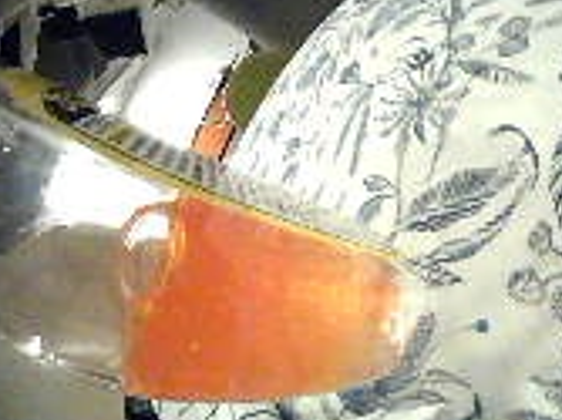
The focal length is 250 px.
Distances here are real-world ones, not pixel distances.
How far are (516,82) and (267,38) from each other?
5.434ft

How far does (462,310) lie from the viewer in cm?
8.7

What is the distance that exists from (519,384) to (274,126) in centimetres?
46.8

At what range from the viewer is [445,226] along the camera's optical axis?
0.109m

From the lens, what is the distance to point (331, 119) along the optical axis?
10.57 inches

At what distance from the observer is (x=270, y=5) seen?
123.1cm

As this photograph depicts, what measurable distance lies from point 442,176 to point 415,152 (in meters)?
0.030

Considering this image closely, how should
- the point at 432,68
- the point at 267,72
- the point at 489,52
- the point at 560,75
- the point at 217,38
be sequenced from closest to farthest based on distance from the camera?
the point at 560,75, the point at 489,52, the point at 432,68, the point at 267,72, the point at 217,38

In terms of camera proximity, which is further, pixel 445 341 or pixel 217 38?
pixel 217 38

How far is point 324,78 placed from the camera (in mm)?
336

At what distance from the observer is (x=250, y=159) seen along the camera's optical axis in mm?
516

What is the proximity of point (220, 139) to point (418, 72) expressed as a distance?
5.639 metres

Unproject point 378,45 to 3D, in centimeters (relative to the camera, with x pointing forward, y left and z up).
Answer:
(24.0, -9.1, 18.7)

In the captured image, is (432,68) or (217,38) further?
(217,38)

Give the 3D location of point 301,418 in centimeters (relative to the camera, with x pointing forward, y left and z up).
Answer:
(16.7, 0.0, -16.0)

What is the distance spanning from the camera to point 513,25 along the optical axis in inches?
3.75

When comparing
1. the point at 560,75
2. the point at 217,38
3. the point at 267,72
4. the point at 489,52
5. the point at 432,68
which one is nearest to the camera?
the point at 560,75

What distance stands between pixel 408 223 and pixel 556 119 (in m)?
0.099

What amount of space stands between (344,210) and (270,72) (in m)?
1.270

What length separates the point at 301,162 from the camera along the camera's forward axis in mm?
296

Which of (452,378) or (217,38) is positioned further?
(217,38)

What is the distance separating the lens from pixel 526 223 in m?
0.071

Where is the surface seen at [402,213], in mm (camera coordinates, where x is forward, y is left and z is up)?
(139, -71, -2)
